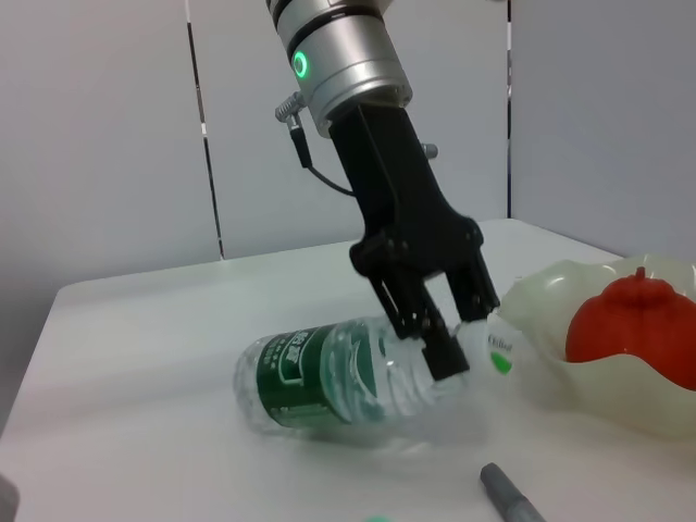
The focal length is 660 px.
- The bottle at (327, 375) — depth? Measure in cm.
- 35.3 centimetres.
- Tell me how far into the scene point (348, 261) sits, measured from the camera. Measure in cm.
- 78.4 centimetres.
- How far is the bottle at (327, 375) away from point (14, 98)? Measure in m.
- 0.589 metres.
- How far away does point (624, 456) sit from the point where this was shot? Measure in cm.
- 37.3 centimetres.
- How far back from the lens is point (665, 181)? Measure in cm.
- 65.1 centimetres.
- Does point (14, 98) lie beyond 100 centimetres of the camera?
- No.
